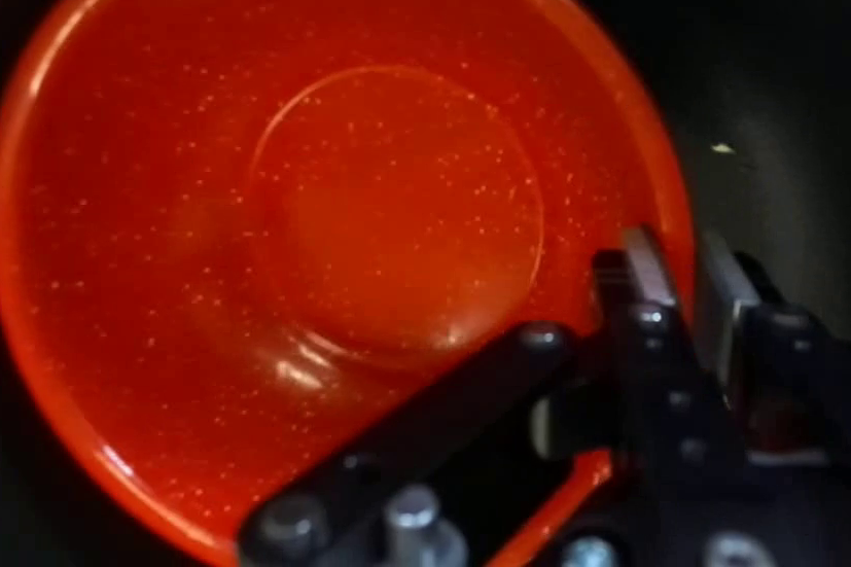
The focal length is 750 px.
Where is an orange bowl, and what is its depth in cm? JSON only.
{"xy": [329, 148], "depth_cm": 19.1}
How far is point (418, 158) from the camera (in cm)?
19.2
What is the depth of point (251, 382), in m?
0.192
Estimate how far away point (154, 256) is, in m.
0.182
